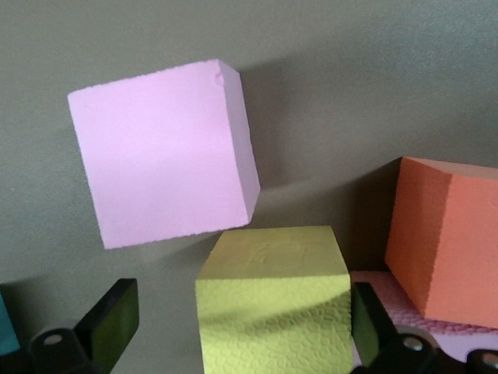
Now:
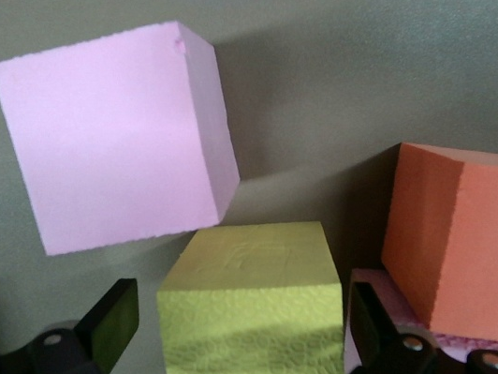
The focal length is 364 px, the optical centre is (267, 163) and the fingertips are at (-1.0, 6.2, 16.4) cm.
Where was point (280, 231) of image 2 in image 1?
[295, 233]
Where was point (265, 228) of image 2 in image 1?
[282, 231]
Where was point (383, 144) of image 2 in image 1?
[386, 158]
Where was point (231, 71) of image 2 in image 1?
[254, 94]
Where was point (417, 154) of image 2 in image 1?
[414, 166]
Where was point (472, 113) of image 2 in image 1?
[464, 131]
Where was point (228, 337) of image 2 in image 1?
[254, 319]
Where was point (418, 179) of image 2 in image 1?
[416, 188]
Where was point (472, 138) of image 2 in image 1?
[464, 153]
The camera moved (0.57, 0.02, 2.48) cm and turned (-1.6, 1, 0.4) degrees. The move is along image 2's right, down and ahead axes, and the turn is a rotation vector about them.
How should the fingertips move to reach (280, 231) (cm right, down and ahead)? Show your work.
Same point in image 1: (295, 233)
Lens distortion: small
Without the rotation = (295, 233) rotated by (1.6, -1, -0.4) degrees = (289, 222)
Disparity in x = 289 - 280 = 9 px, too small to triangulate
Estimated depth ~ 16.8 cm
Right of the camera = (x - centre x) * depth / focal length = (280 - 267) * 16.8 / 364 = 0.6 cm
Down from the camera = (y - centre y) * depth / focal length = (231 - 163) * 16.8 / 364 = 3.1 cm
From the fingertips = (right, down, depth) - fingertips = (0.6, 3.1, 16.8) - (-1.0, 6.2, 16.4) = (1.6, -3.1, 0.4) cm
Would the fingertips close on that exact spot? no
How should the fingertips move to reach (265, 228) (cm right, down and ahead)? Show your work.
Same point in image 1: (282, 231)
Lens distortion: small
Without the rotation = (282, 231) rotated by (1.6, -1, -0.4) degrees = (276, 220)
Disparity in x = 276 - 265 = 11 px
Pixels from centre = 276 - 267 = 9 px
Depth = (focal length * move right - pixels from centre * move ahead) / disparity = (364 * 0.57 - 9 * 2.48) / 11 = (207.48 - 22.32) / 11 = 185.16 / 11 = 16.8 cm
Right of the camera = (x - centre x) * depth / focal length = (265 - 267) * 16.8 / 364 = -0.1 cm
Down from the camera = (y - centre y) * depth / focal length = (228 - 163) * 16.8 / 364 = 3.0 cm
From the fingertips = (right, down, depth) - fingertips = (-0.1, 3.0, 16.8) - (-1.0, 6.2, 16.4) = (0.9, -3.2, 0.4) cm
Would the fingertips close on that exact spot? no
